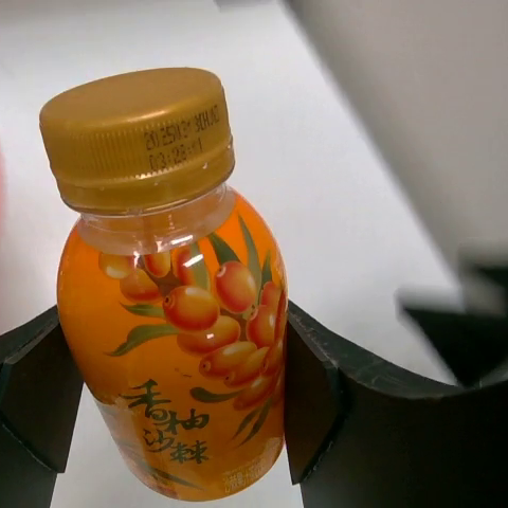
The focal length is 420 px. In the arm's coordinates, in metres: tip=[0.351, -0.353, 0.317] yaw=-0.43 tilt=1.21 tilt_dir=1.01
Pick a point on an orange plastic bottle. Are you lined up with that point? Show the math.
Orange plastic bottle: at (173, 307)
Spot straight below the gripper: (181, 304)
Offset right in the image: about -0.020 m
Offset up in the image: about -0.014 m
Image right, in the arm's axes = (cos(yaw), sin(yaw)) = (cos(-0.43), sin(-0.43)) = (0.909, -0.417)
Image up, in the arm's axes = (-sin(yaw), cos(yaw)) = (0.417, 0.909)
Move = offset right * image right + offset up * image up = -0.020 * (0.909, -0.417) + (-0.014) * (0.417, 0.909) = (-0.024, -0.004) m
Target = tip + move = (0.351, -0.353) + (-0.024, -0.004) = (0.327, -0.357) m
Length of the move = sqrt((-0.024)^2 + (-0.004)^2) = 0.024 m
Lined up (within 0.02 m)? 0.024 >= 0.02, so no
